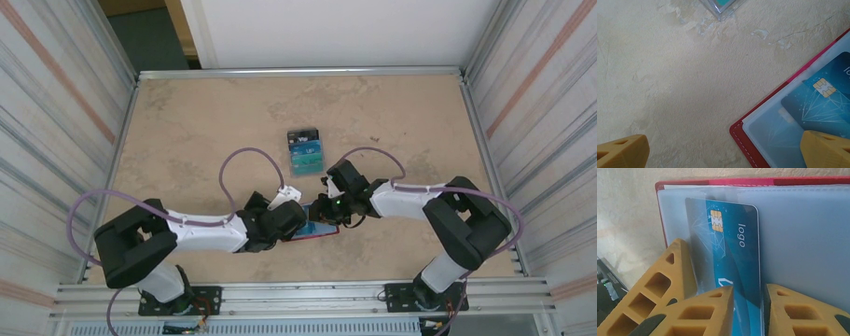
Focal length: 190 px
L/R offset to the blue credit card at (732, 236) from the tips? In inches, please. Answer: left 0.3 inches
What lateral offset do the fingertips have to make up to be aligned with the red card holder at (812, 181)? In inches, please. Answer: right 0.9 inches
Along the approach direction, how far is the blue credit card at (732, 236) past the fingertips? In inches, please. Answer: 0.4 inches
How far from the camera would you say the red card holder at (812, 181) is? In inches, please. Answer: 2.7 inches
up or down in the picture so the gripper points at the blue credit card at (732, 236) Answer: up
